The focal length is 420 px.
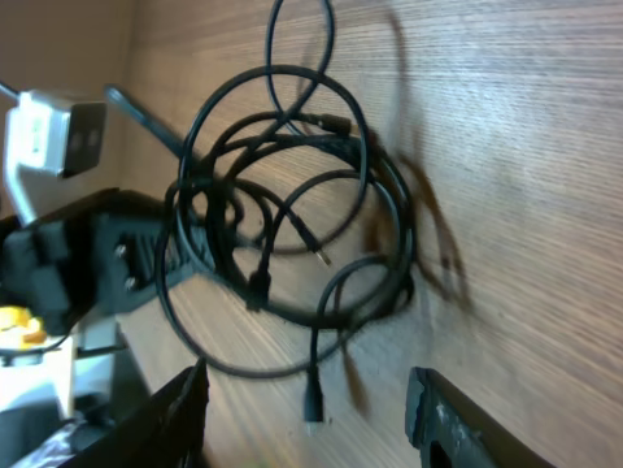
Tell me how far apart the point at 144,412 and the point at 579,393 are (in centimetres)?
19.2

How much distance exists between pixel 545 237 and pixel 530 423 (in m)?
0.091

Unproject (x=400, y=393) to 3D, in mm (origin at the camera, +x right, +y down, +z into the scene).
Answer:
(56, 101, 266)

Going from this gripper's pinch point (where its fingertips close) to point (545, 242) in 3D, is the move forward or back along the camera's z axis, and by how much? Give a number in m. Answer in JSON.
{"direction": "forward", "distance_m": 0.102}

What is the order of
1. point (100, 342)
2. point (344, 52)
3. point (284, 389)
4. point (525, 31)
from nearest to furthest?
point (525, 31)
point (344, 52)
point (284, 389)
point (100, 342)

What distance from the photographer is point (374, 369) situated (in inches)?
11.16

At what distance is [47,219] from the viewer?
0.737ft

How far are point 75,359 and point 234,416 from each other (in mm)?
2039

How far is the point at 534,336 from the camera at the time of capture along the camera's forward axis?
7.93 inches

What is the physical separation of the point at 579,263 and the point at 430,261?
7.9 centimetres

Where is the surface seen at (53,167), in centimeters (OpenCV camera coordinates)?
(-13.5, -3.5, 21.9)

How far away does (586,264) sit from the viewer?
184 mm

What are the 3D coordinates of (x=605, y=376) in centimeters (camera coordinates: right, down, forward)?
(12.6, 6.1, 17.8)

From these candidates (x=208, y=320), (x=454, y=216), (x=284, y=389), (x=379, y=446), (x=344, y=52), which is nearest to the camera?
(x=454, y=216)

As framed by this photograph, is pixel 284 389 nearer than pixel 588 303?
No

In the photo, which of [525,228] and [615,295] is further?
[525,228]

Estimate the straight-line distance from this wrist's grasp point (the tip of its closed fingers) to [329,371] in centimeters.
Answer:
23.8

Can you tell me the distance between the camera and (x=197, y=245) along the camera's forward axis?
238 millimetres

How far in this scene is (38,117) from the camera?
0.693 feet

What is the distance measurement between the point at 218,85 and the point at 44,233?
0.985 feet

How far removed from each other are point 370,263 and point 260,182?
15.7cm

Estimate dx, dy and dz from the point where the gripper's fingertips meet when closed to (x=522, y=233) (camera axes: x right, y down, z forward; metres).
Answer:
(0.103, -0.035, 0.110)

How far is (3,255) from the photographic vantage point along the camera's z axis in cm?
22.9

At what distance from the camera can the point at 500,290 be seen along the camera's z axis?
21.4 centimetres

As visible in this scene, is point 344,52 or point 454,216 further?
point 344,52

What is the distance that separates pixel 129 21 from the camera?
2.392 ft

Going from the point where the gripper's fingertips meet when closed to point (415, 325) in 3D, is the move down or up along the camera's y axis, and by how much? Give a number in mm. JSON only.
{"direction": "down", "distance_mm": 21}
